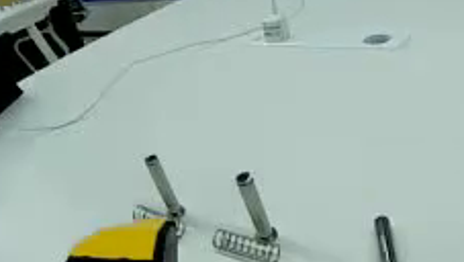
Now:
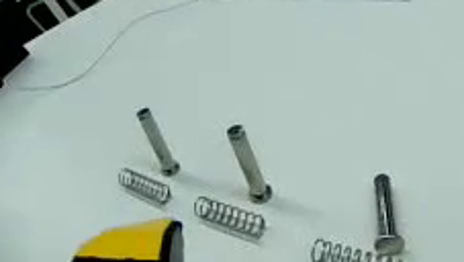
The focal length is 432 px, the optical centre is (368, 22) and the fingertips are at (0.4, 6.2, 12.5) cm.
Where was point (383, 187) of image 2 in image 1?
[383, 227]
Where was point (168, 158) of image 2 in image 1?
[174, 203]
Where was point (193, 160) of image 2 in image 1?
[199, 205]
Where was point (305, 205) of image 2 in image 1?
[310, 247]
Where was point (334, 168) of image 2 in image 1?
[337, 211]
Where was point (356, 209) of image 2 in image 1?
[359, 249]
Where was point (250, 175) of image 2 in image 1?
[257, 218]
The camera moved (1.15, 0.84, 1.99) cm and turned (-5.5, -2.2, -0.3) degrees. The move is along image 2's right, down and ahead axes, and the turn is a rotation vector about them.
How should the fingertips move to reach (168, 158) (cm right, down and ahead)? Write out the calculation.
Same point in image 1: (174, 203)
Lens distortion: too large to triangulate
Estimated depth ~ 30.2 cm
Right of the camera ~ -15.8 cm
Down from the camera ~ 10.7 cm
Offset = (right, down, depth) - fingertips = (-15.8, 10.7, 30.2) - (0.4, 6.2, 12.5) = (-16.2, 4.5, 17.7) cm
Between the fingers? no
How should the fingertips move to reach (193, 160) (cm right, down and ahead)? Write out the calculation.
Same point in image 1: (199, 205)
Lens distortion: too large to triangulate
Estimated depth ~ 31.9 cm
Right of the camera ~ -14.3 cm
Down from the camera ~ 11.3 cm
Offset = (right, down, depth) - fingertips = (-14.3, 11.3, 31.9) - (0.4, 6.2, 12.5) = (-14.7, 5.1, 19.4) cm
Between the fingers? no
